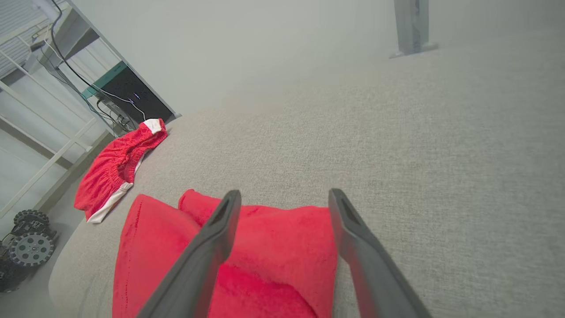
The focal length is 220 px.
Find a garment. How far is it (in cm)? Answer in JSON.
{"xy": [107, 182], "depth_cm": 40.2}
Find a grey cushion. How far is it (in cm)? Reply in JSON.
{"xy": [426, 130], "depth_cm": 18.9}
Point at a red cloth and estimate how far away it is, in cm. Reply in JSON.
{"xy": [277, 270], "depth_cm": 14.5}
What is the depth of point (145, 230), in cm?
20.8
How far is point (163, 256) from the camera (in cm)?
19.2
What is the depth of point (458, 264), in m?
0.124
